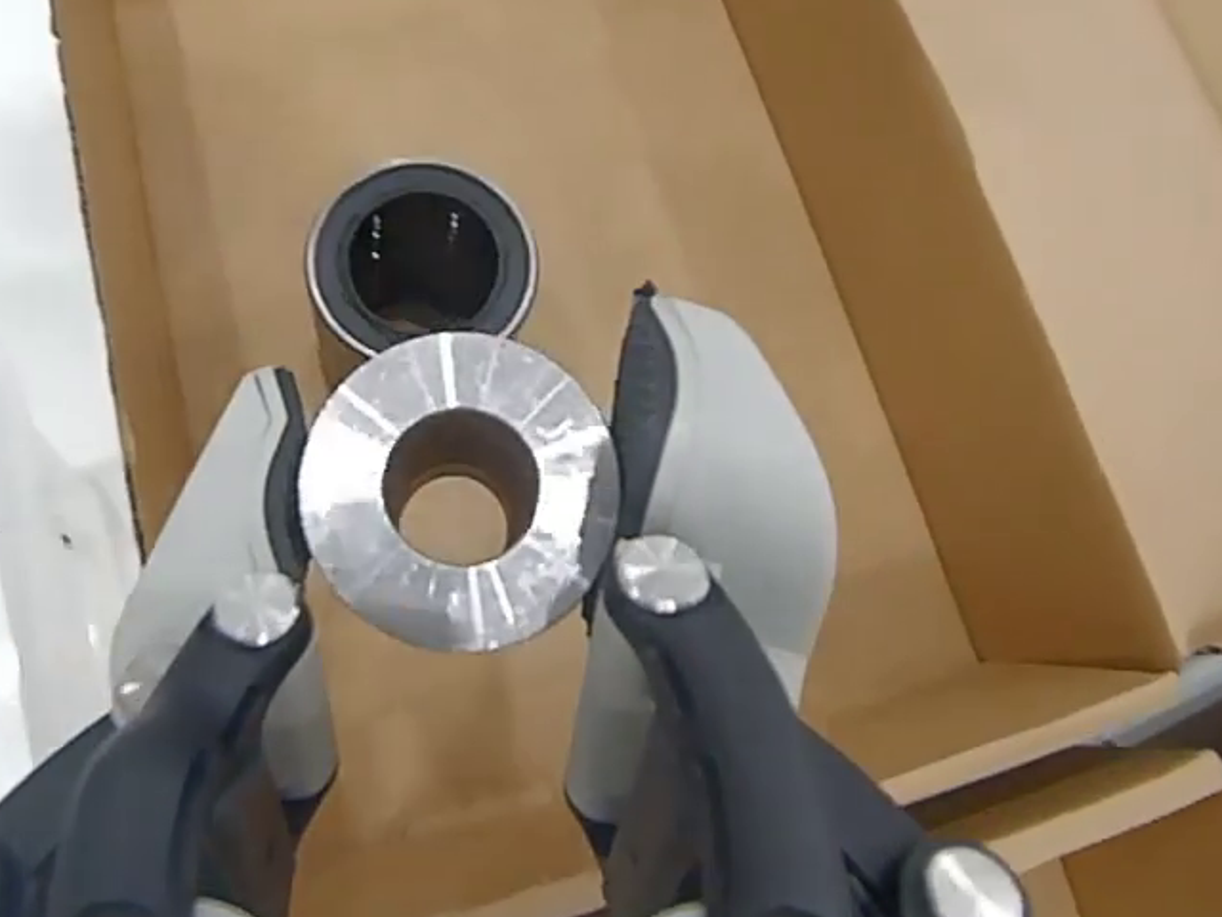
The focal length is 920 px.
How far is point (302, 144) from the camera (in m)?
0.28
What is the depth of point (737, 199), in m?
0.29
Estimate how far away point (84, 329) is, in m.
0.26
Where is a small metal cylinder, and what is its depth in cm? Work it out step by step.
Pixel: (415, 245)
Opposite edges: (309, 291), (525, 227)
Size in pixels = sqrt((525 - 309)^2 + (291 - 227)^2) = 225 px
Physical size: about 4.9 cm
Depth = focal length * physical size / size in pixels = 920 * 4.9 / 225 = 20.0 cm
